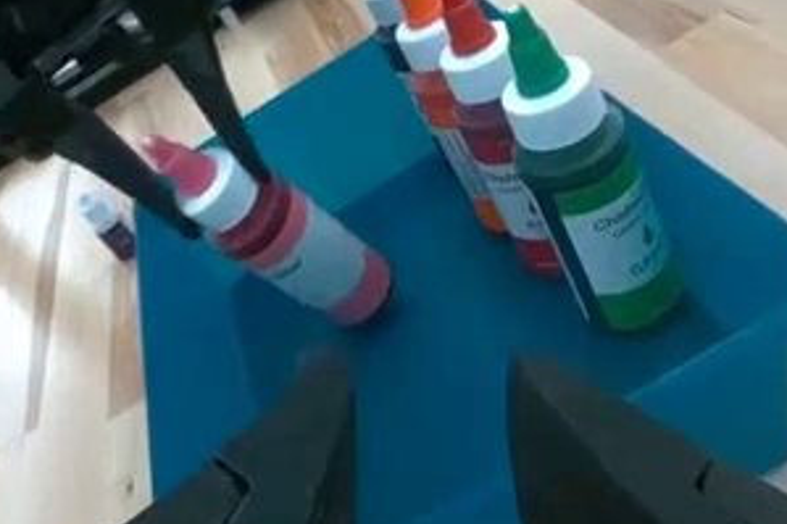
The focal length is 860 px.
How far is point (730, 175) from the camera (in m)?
0.326
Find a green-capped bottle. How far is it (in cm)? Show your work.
Pixel: (577, 167)
Endpoints: (530, 187), (631, 149)
Size in the image = √((631 − 530)² + (187 − 149)²) = 108 px
Actual size ≈ 3.1 cm
Distance from the camera = focal length × actual size ÷ size in the image = 860 × 3.1 ÷ 108 = 24.7 cm
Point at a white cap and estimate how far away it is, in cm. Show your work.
Pixel: (554, 119)
Endpoints: (511, 128), (596, 87)
Size in the image = √((596 − 511)² + (128 − 87)²) = 94 px
Actual size ≈ 2.6 cm
Distance from the camera = focal length × actual size ÷ size in the image = 860 × 2.6 ÷ 94 = 23.8 cm
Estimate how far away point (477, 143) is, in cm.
29.5
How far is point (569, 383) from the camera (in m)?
0.095
